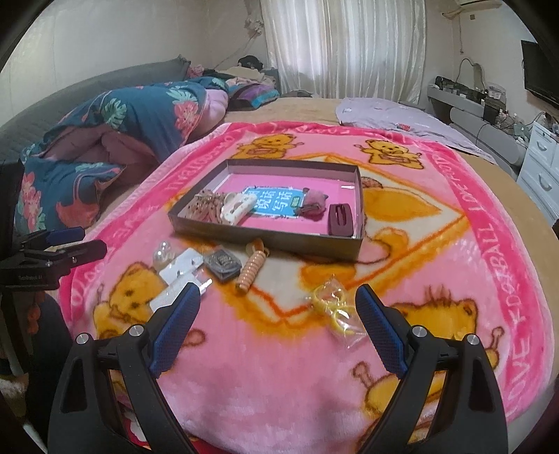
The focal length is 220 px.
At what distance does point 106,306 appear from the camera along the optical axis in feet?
0.740

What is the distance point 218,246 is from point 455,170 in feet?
2.118

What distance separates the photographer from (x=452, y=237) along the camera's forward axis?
27.5 centimetres

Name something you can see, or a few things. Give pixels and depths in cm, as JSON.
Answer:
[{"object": "shallow grey box", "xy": [266, 238], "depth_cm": 28.2}, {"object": "maroon clip", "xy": [340, 219], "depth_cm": 30.3}, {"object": "beige ribbed clip", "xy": [251, 270], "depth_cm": 25.3}, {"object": "grey comb clip", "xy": [223, 265], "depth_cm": 25.6}]

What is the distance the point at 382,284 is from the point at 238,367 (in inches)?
7.44

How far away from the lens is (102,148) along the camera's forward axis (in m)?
0.514

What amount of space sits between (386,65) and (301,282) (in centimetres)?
290.0

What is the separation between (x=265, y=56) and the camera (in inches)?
82.40

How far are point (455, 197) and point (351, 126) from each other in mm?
516

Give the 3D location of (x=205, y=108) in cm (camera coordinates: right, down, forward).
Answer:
(-26.2, -43.9, 65.8)

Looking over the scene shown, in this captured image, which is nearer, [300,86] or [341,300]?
[341,300]

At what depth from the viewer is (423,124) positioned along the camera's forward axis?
84.2cm

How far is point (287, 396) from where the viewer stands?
0.153 metres

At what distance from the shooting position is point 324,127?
711 millimetres

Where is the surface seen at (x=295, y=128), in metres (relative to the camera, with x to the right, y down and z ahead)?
(0.065, -0.358, 0.703)

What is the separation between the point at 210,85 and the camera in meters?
0.957

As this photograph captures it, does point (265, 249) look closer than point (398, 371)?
No
